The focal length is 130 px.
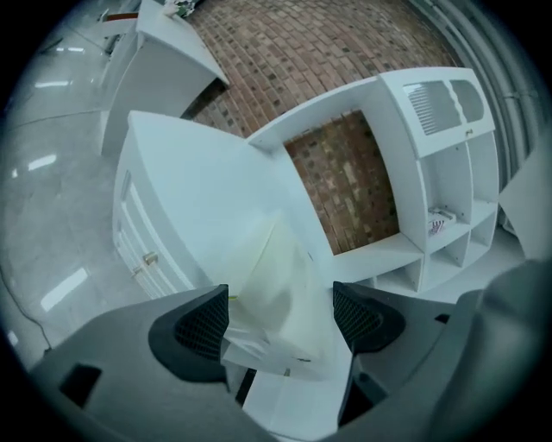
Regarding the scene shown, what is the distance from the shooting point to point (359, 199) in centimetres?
65.8

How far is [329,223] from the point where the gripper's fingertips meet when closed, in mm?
704

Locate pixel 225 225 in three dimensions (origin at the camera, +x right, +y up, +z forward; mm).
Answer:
(-94, -9, 218)

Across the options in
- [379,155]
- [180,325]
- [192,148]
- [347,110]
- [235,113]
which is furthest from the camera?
[235,113]

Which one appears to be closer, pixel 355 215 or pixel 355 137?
pixel 355 137

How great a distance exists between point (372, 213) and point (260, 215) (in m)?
0.666

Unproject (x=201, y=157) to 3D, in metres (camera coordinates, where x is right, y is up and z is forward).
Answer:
(-0.145, 0.118, 0.208)

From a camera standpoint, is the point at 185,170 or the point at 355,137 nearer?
the point at 185,170

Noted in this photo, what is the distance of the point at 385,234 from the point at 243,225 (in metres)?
0.846

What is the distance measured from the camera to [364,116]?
0.491 meters

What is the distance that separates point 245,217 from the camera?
0.909 feet

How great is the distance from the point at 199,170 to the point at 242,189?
0.382 feet

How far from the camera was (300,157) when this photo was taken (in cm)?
65.9

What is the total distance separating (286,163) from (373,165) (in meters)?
0.458

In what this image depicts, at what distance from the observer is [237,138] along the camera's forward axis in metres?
0.359

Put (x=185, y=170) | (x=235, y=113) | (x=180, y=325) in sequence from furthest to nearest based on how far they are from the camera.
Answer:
(x=235, y=113) > (x=185, y=170) > (x=180, y=325)

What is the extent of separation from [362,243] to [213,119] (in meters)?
1.253

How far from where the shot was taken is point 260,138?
42.8cm

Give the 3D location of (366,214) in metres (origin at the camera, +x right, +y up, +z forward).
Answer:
(0.499, 0.036, 0.675)

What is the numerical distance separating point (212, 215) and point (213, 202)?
0.025m

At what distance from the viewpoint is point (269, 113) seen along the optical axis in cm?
60.1

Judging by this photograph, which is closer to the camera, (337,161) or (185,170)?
(185,170)

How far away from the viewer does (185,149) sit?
180mm

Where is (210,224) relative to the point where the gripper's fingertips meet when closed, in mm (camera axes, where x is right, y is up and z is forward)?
(-115, 47, 80)

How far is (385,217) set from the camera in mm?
649

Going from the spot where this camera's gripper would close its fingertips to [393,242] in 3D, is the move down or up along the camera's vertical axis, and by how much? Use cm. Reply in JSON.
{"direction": "down", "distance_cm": 6.0}

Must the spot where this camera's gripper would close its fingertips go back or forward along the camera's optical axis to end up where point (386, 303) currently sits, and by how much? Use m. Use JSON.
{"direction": "back", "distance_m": 0.067}
